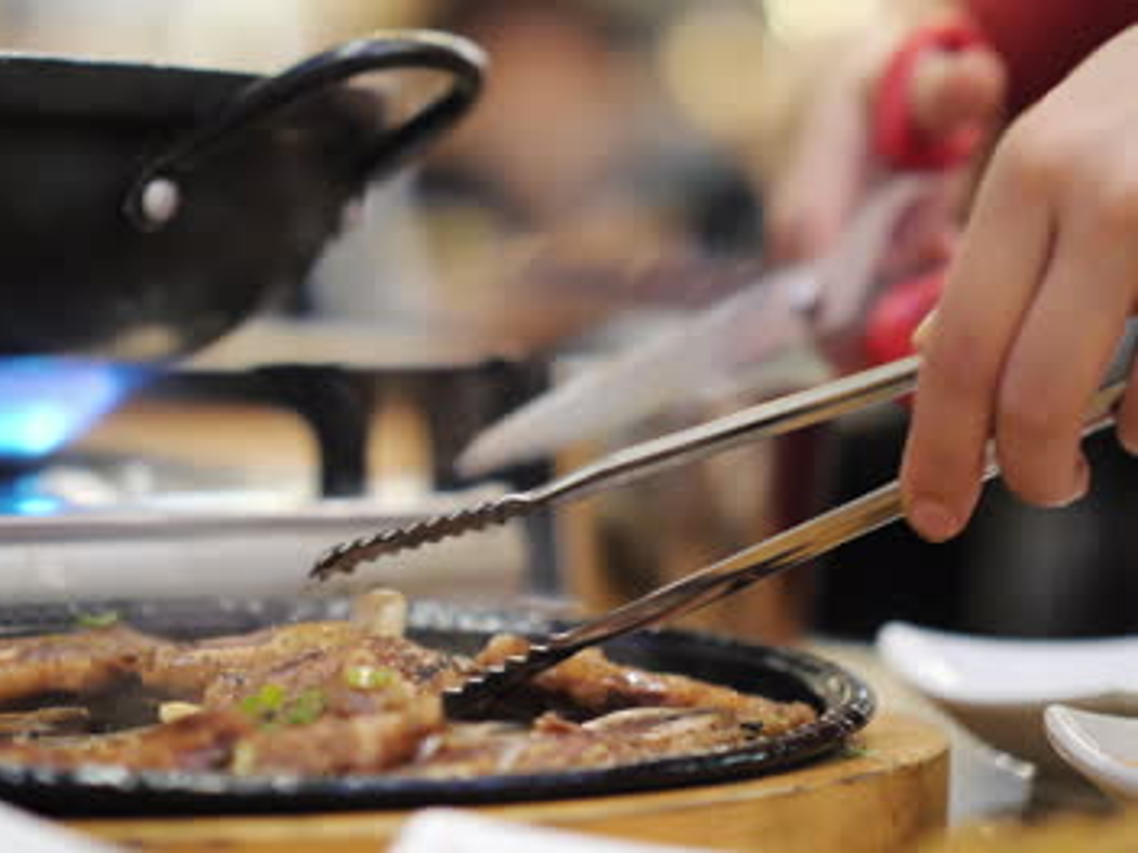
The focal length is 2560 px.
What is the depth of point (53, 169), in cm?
58.8
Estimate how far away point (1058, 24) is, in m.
0.840
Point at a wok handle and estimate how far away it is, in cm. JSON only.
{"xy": [318, 79], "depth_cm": 58.1}
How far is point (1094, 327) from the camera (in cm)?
47.0
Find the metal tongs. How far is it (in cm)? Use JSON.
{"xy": [661, 460], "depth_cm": 50.0}
